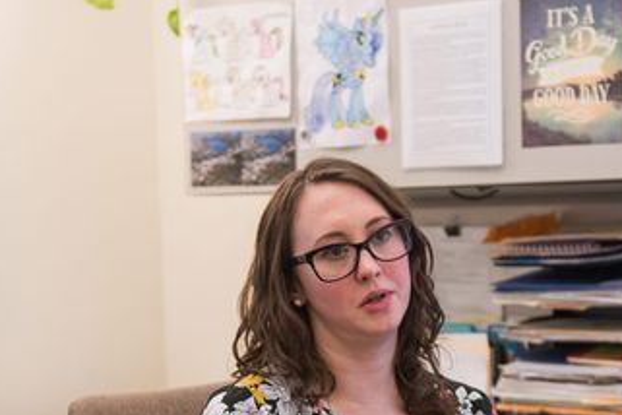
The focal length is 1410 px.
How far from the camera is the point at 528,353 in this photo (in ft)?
7.65

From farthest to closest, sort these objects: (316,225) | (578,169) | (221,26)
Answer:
1. (221,26)
2. (578,169)
3. (316,225)

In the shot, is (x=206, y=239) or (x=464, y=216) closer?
(x=464, y=216)

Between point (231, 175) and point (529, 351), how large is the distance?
62 cm

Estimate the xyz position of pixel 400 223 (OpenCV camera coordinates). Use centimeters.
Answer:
(11, 2, 180)

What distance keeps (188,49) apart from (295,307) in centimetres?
90

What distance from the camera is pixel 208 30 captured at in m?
2.53

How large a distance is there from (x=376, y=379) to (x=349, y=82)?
2.34 ft

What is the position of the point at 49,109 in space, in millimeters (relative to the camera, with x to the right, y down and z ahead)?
(-549, -205, 3019)

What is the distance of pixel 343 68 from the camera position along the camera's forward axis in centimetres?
236

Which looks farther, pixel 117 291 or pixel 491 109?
pixel 117 291

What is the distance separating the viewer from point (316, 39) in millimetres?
2393

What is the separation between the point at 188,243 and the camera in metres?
3.20

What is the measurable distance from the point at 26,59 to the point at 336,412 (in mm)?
1498

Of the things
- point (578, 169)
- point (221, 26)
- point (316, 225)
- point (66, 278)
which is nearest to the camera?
point (316, 225)

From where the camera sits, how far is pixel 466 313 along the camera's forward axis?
2573mm

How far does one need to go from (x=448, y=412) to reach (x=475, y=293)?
0.79m

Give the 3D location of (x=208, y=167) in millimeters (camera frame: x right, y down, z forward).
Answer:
(-185, -71, 2571)

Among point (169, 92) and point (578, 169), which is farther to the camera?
point (169, 92)

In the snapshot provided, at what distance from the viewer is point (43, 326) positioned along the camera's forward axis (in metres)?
3.00

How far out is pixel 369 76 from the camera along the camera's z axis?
2.33 meters

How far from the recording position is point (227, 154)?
2.53 meters

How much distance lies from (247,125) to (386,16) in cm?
34
